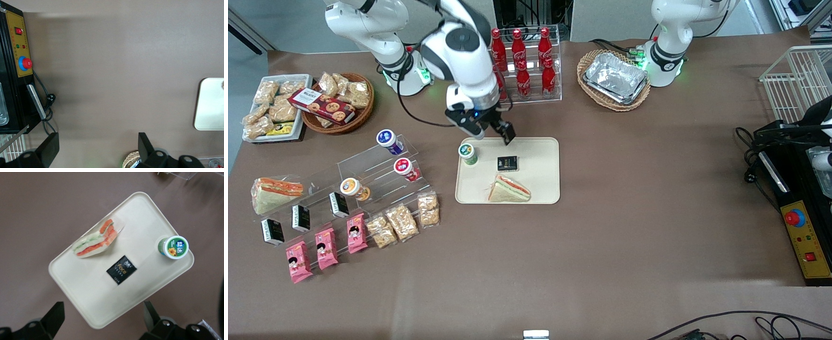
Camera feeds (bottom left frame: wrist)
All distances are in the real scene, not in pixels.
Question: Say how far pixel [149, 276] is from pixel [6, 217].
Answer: 49.4 cm

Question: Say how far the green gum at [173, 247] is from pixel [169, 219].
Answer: 11.5 cm

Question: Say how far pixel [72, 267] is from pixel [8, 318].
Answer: 30.6 cm

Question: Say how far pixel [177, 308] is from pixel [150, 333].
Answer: 38.5 cm

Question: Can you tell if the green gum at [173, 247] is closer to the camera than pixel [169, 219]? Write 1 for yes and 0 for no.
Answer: 1

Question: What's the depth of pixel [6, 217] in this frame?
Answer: 43.6 cm

